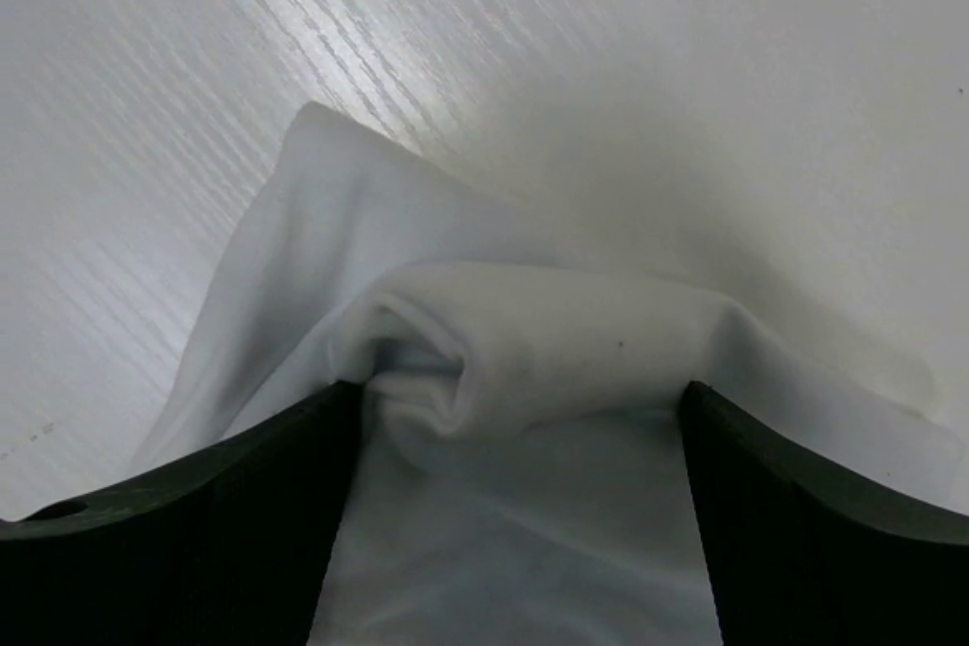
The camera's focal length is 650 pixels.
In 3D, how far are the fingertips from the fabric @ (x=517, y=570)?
4.3 cm
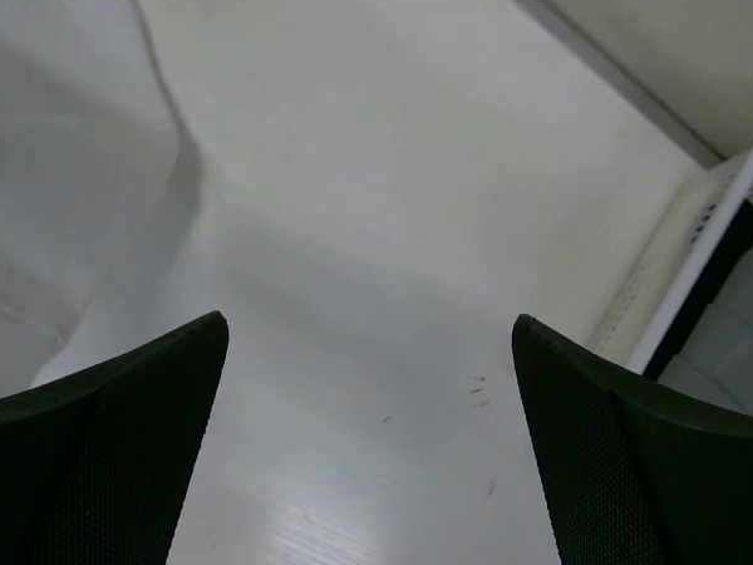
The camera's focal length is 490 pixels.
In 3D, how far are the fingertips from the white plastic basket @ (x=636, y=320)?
31.3 cm
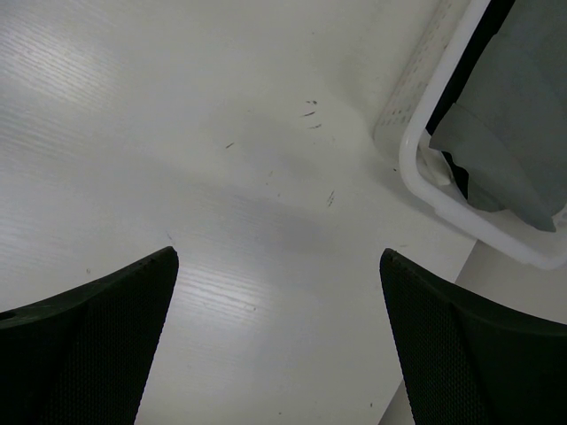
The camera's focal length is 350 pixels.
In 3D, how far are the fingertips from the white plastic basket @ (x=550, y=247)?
35.2 cm
